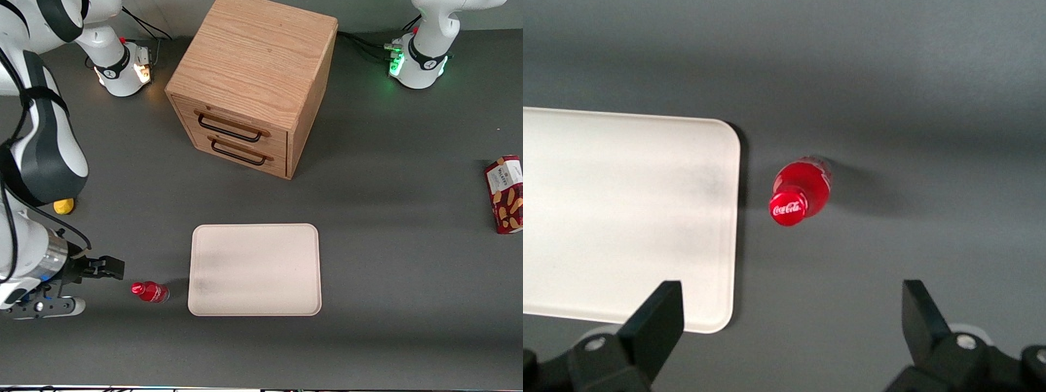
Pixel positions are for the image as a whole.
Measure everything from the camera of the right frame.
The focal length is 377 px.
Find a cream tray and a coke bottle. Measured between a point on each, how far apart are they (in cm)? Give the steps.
Cream tray: pixel (603, 206), depth ≈ 47.2 cm
Coke bottle: pixel (799, 193), depth ≈ 27.4 cm
Difference across the image ≈ 25.7 cm
Depth difference = 47.2 − 27.4 = 19.8 cm
Straight-line distance = √(difference across the image² + depth difference²) = √(25.7² + 19.8²) = 32.4 cm
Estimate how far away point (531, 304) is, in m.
0.490
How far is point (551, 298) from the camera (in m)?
0.487
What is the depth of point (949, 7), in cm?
42.4
